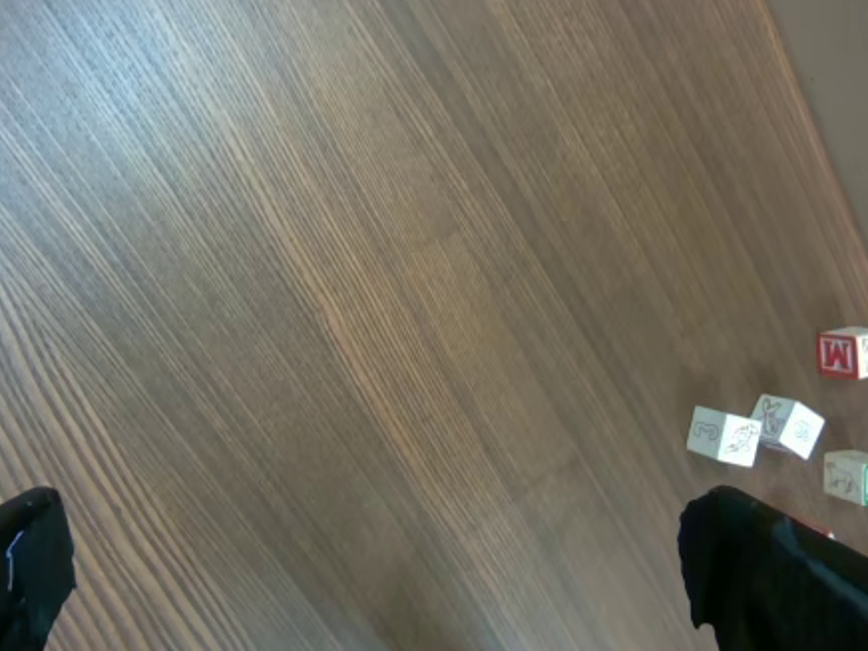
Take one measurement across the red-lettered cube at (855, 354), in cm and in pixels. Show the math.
Real span ≈ 3.6 cm
Edges: (855, 327), (855, 379)
Apparent span = 379 - 327 = 52 px
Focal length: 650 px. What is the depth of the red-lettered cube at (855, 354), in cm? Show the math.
Depth = focal length * real span / apparent span = 650 * 3.6 / 52 = 45.0 cm
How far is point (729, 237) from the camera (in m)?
0.445
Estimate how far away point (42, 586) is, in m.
0.088
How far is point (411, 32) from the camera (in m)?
0.375
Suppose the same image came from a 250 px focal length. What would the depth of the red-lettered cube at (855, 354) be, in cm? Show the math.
Depth = focal length * real span / apparent span = 250 * 3.6 / 52 = 17.3 cm
